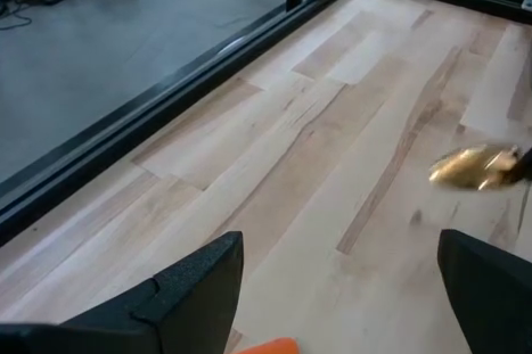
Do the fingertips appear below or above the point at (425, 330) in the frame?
Above.
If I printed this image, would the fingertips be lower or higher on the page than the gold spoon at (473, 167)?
Lower.
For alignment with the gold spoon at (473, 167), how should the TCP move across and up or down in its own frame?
10.1 cm to the right and 2.1 cm down.
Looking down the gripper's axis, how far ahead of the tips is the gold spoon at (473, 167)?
14.1 cm.
